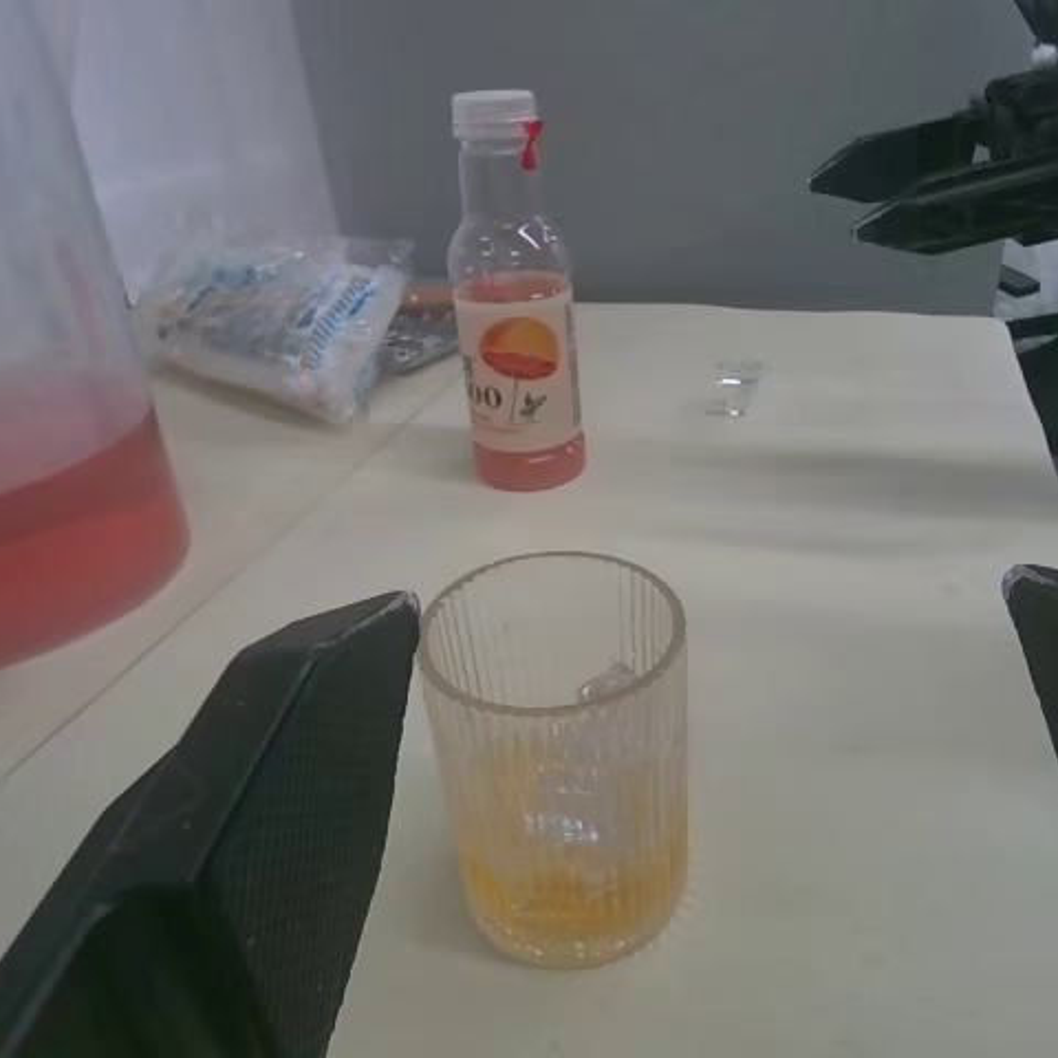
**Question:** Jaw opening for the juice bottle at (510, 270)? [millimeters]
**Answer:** About 60 mm, judging by the image.

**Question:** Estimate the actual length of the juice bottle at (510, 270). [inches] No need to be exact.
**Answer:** I make the juice bottle at (510, 270) about 8 in.

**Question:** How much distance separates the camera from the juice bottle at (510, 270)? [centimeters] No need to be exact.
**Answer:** Its depth is about 43 cm.

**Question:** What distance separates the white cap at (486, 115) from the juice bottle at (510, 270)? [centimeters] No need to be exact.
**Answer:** Close to 7 cm.

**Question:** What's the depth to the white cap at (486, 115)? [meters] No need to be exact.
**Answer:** Depth: 0.41 m.

